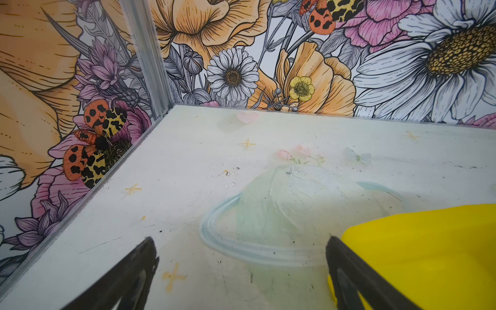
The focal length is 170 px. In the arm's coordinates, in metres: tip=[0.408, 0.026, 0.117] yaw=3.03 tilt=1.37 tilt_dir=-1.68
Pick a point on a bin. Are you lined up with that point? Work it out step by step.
Bin: pixel (429, 241)
Where the gripper would land, going straight down: (241, 307)
Offset right in the picture ≈ 0.162 m
Offset up in the picture ≈ 0.028 m
Picture right, in the arm's axes = (cos(yaw), sin(yaw)) = (cos(3.03), sin(3.03)) = (-0.994, 0.111)
Picture up, in the arm's axes = (-sin(yaw), cos(yaw)) = (-0.111, -0.994)
Move = offset right · picture right + offset up · picture up = 0.162 · (-0.994, 0.111) + 0.028 · (-0.111, -0.994) = (-0.164, -0.010) m
Goal = tip + move = (0.408, 0.026) + (-0.164, -0.010) = (0.244, 0.016) m
Distance to move = √((-0.164)² + (-0.010)²) = 0.164 m
Lined up (within 0.02 m)? 0.164 ≥ 0.02, so no
